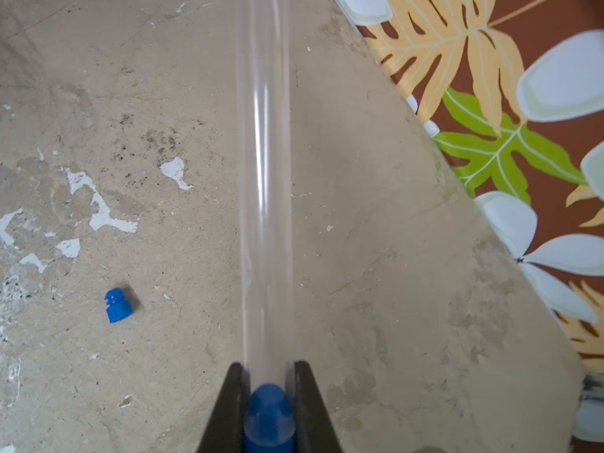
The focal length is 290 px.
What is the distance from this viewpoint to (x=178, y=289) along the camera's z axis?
0.744 feet

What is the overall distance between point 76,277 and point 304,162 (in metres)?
0.230

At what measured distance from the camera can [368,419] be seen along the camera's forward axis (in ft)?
0.956

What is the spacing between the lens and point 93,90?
221 mm

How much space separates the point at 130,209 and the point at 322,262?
184mm

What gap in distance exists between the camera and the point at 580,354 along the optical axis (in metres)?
0.525

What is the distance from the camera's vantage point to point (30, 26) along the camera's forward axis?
20.5 centimetres

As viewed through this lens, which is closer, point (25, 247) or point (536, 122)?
point (25, 247)

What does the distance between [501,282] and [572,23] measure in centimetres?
28.8

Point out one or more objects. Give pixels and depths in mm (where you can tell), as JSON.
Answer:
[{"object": "blue stopper", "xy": [269, 414], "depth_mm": 80}, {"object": "clear test tube", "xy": [262, 159]}]

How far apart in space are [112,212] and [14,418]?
0.135 metres

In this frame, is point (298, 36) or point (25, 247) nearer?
point (25, 247)

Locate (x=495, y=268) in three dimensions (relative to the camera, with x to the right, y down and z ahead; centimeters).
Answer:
(26.3, 5.3, 44.4)

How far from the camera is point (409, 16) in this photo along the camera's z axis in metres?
0.397

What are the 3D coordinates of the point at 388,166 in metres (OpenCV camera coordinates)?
(0.105, -0.071, 0.381)

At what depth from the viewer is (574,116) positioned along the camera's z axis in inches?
14.23

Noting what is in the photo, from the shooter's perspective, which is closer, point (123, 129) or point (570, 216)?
point (123, 129)

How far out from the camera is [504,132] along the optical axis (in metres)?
0.410
